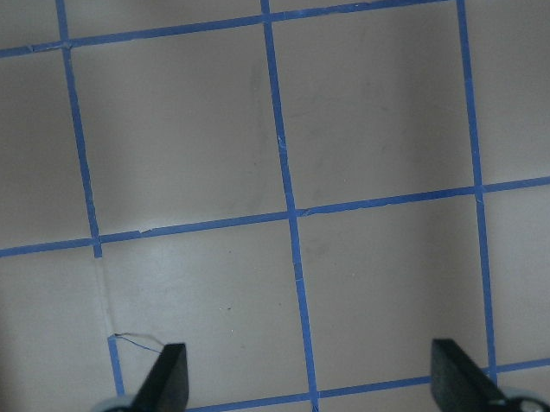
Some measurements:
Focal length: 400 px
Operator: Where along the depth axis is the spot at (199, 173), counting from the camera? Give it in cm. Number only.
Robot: 49.5
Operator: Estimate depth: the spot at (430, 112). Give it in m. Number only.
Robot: 0.495
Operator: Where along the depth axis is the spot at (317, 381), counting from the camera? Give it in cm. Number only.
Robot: 52.3
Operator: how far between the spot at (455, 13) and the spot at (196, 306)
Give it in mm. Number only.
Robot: 482
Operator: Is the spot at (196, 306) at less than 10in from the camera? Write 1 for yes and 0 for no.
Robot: 0
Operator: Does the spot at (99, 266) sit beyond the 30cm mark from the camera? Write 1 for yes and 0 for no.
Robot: 1
